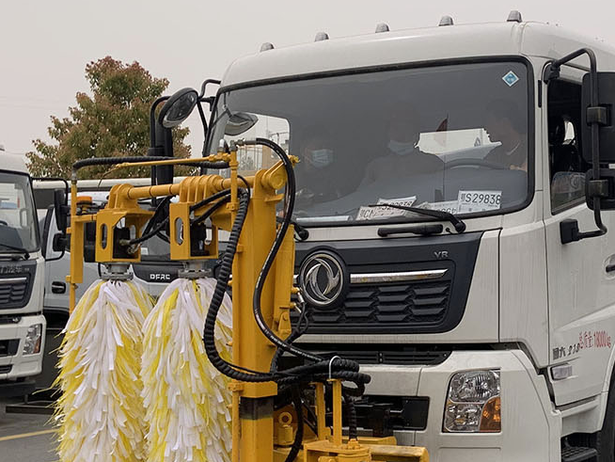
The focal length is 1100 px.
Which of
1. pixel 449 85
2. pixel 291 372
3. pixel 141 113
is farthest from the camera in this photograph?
pixel 141 113

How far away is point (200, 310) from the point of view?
4395mm

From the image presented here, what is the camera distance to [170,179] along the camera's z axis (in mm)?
5319

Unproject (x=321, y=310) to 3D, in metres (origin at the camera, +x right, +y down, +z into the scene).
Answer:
(0.06, 0.36, 5.01)

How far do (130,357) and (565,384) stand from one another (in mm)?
1943

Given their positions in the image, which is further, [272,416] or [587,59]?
[587,59]

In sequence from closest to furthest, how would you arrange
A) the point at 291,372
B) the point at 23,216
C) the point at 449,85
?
the point at 291,372 < the point at 449,85 < the point at 23,216

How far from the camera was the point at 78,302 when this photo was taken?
479cm

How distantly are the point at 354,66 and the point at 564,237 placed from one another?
1.34 m

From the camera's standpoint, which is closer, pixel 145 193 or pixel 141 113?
pixel 145 193

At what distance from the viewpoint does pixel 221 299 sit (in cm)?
432

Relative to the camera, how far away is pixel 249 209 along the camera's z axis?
4.44 metres

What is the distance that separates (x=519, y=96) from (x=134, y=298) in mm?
1948

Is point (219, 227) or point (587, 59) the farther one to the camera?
point (587, 59)

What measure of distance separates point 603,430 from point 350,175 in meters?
1.79

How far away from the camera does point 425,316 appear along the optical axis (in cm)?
478

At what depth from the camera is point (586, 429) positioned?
206 inches

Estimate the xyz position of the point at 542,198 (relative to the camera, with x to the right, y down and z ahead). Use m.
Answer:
(1.06, -0.15, 4.92)

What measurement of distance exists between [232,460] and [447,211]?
1444mm

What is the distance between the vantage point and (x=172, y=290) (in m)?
4.48

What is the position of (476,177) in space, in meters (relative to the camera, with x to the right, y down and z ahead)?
(0.77, -0.24, 4.98)

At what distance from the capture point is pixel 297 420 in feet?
15.2

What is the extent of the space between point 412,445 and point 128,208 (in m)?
1.56
